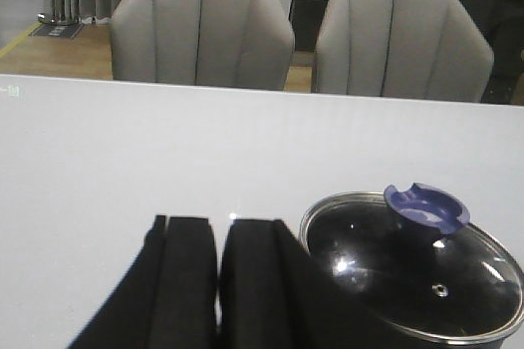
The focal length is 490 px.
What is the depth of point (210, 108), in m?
0.830
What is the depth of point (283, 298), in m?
0.085
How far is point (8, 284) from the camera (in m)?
0.436
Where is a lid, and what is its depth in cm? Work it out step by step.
Pixel: (454, 289)
Edges: (337, 195), (513, 331)
Size in the image = sqrt((513 - 337)^2 + (331 - 195)^2) = 222 px
True size ≈ 17.3 cm
Depth = focal length * true size / size in the image = 490 * 17.3 / 222 = 38.2 cm
